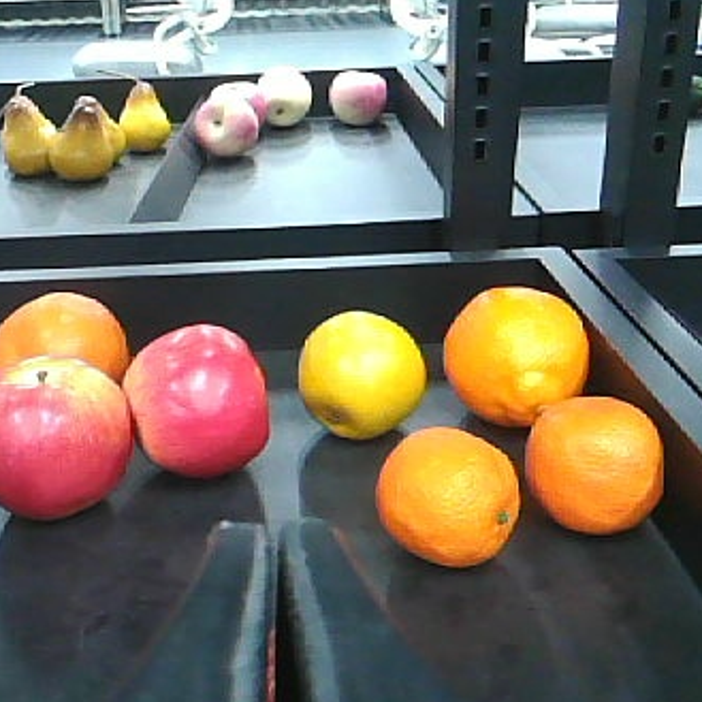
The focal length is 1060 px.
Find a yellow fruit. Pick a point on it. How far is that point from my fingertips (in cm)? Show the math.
Where the fingertips would meet: pixel (271, 609), depth ≈ 12.0 cm
Yellow fruit: pixel (363, 372), depth ≈ 66.7 cm
Forward = object depth − fingertip depth = 66.7 − 12.0 = 54.7 cm
Right of the fingertips ≈ 5.9 cm
Down from the fingertips ≈ -1.3 cm
Distance = √(forward² + right² + down²) = √(54.7² + 5.9² + (-1.3)²) = 55.0 cm
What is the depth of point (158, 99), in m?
1.508
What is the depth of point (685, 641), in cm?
51.5
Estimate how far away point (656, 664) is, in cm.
50.3
